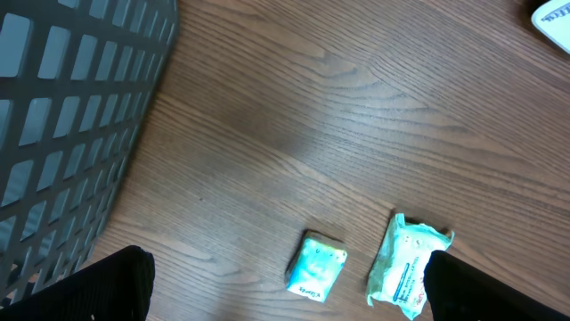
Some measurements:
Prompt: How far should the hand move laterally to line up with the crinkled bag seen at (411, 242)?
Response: Right 6 in.

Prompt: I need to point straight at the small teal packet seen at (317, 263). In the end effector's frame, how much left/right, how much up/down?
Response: Right 1 in, down 7 in.

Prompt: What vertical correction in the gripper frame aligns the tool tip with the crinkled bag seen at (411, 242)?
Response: Down 6 in.

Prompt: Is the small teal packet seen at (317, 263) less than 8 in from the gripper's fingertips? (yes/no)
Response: No.

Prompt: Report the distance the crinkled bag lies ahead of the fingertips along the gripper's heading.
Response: 7 in.

